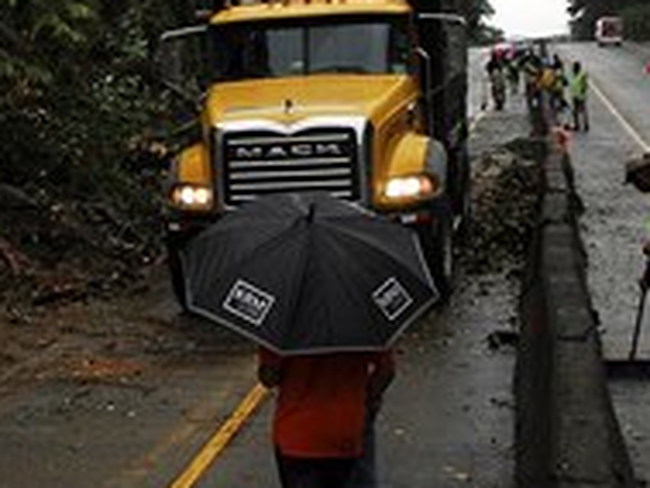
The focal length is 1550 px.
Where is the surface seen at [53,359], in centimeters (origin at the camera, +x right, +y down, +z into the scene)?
(-241, 102, 1358)

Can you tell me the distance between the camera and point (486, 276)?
1879cm

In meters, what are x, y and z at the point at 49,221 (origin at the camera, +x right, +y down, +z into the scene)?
(-3.46, -0.28, 19.25)

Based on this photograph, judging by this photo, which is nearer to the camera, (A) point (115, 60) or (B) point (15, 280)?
(B) point (15, 280)

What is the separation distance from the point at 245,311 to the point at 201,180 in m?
8.95

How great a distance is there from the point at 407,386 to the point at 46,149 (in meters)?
9.76

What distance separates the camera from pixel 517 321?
50.2 feet

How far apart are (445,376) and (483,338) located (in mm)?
1866

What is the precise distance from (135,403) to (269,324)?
19.0 feet

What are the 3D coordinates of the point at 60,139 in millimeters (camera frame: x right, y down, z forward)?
(-3697, -1467, 21376)

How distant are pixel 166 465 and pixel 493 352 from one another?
4.76 m

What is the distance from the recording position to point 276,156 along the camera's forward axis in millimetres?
14568

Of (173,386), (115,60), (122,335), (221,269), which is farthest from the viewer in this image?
(115,60)

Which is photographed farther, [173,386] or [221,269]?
[173,386]

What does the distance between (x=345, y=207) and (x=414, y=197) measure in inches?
326

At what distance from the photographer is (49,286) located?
54.5 feet

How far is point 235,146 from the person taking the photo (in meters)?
14.7

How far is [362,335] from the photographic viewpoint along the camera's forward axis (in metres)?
6.25

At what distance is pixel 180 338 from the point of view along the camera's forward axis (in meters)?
14.5

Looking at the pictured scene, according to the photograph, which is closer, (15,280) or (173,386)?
(173,386)

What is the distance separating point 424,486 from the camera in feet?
31.0

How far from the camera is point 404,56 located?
16483mm

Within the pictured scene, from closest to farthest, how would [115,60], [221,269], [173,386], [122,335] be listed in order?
[221,269], [173,386], [122,335], [115,60]
